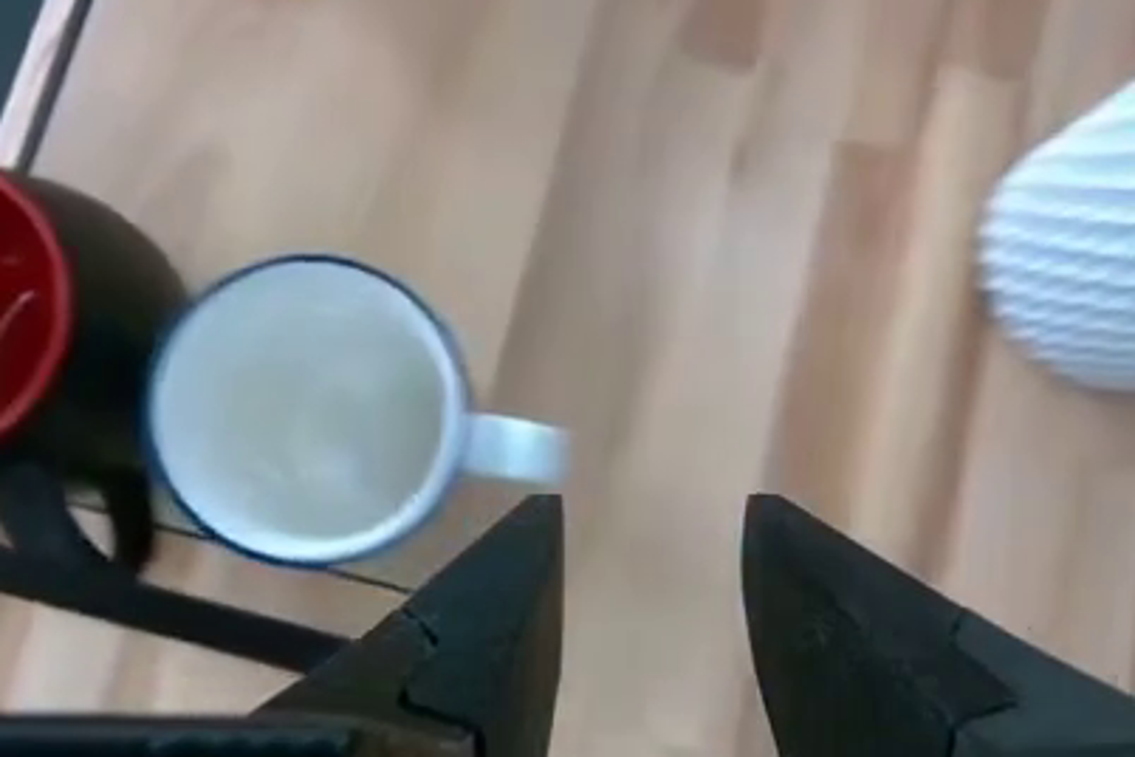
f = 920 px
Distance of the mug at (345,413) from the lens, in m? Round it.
Roughly 0.30 meters

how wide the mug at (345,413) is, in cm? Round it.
Roughly 9 centimeters

